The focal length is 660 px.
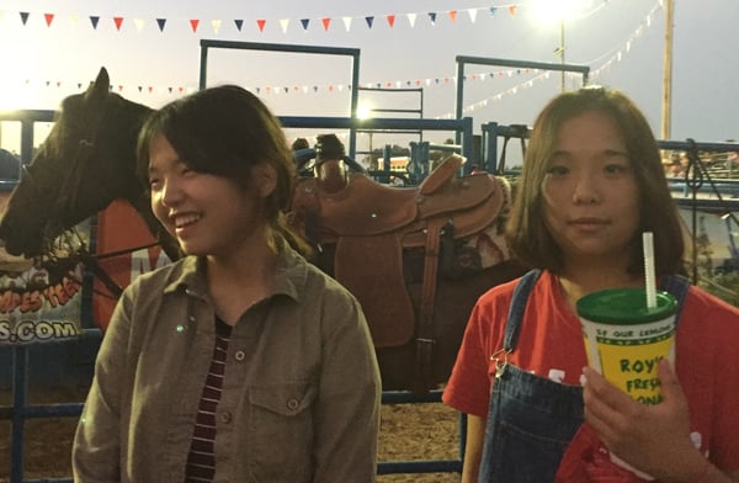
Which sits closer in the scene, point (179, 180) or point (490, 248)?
point (179, 180)

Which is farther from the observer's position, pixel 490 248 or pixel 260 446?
pixel 490 248

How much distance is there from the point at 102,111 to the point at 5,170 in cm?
317

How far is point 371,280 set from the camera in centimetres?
255

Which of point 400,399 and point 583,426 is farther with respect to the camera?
point 400,399

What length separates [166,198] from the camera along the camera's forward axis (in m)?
1.17

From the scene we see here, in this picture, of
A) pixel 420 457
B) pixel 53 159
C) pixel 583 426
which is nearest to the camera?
pixel 583 426

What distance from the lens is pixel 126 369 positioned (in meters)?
1.19

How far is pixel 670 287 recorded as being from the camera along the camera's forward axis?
40.3 inches

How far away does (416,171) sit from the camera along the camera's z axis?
23.6 feet

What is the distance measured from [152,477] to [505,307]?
675 mm

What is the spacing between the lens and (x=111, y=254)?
2.62 meters

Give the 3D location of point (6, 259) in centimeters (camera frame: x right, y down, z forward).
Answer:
(-134, 7, 245)

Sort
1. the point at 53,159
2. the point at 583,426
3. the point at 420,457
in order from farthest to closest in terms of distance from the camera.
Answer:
1. the point at 420,457
2. the point at 53,159
3. the point at 583,426

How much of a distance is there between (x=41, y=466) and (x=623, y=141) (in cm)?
391

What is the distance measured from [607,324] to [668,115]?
15.8m

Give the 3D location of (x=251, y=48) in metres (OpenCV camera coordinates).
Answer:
(-0.88, -1.44, 4.96)

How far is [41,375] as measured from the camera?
14.7ft

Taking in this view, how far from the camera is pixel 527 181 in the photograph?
1.15m

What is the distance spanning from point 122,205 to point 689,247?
232 centimetres

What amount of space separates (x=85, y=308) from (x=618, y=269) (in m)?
2.43

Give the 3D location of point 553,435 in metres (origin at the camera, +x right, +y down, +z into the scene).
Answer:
(0.29, 0.30, 1.04)

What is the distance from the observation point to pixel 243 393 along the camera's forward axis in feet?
3.69
